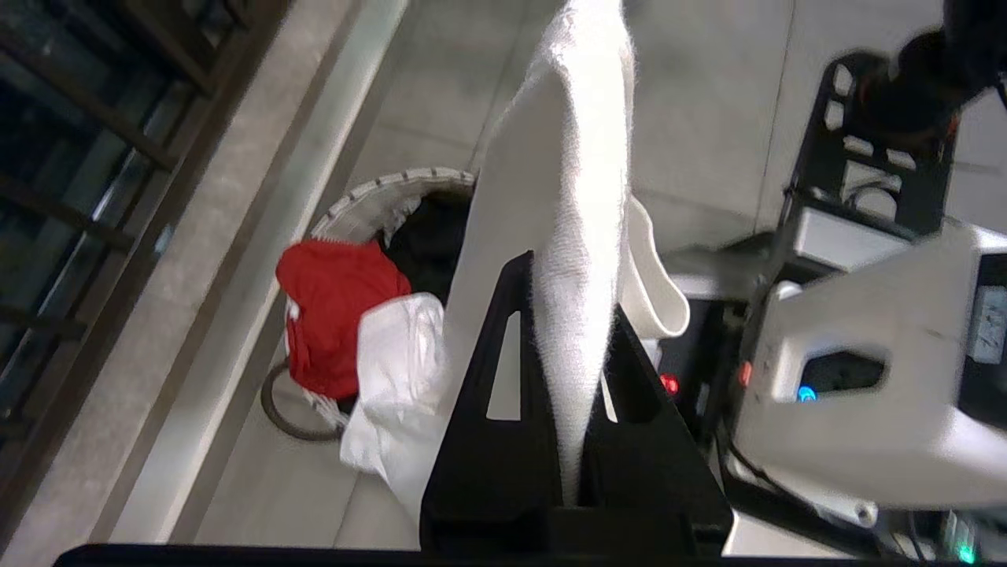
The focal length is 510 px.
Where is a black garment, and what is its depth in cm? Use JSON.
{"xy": [425, 249], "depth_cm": 69.2}
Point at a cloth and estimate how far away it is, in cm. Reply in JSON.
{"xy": [337, 276], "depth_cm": 65.3}
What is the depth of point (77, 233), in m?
0.68
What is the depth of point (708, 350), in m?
0.75
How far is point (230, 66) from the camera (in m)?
0.79
